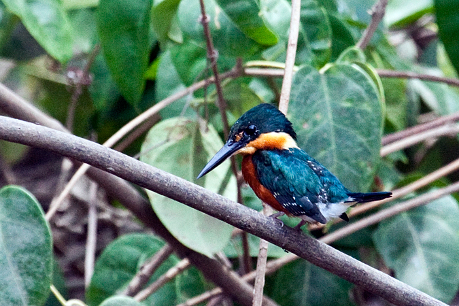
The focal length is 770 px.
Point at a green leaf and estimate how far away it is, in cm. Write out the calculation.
Location: (186, 164)
Endpoints: (173, 117), (208, 255)
Span in pixels = sqrt((208 - 173)^2 + (255 - 117)^2) = 142 px
Physical span ≈ 7.9 cm
Depth = focal length * physical span / span in pixels = 770 * 7.9 / 142 = 42.8 cm
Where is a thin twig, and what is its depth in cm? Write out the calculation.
Location: (128, 130)
Endpoints: (45, 215), (234, 70)
Span in pixels = sqrt((234 - 45)^2 + (215 - 70)^2) = 238 px
Physical span ≈ 13.7 cm
Depth = focal length * physical span / span in pixels = 770 * 13.7 / 238 = 44.3 cm
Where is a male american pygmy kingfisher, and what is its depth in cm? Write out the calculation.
Location: (286, 168)
Endpoints: (232, 129), (347, 217)
Span in pixels = sqrt((347 - 232)^2 + (217 - 129)^2) = 145 px
Physical span ≈ 7.4 cm
Depth = focal length * physical span / span in pixels = 770 * 7.4 / 145 = 39.3 cm
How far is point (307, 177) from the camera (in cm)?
38.6
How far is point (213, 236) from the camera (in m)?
0.40
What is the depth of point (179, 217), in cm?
40.7
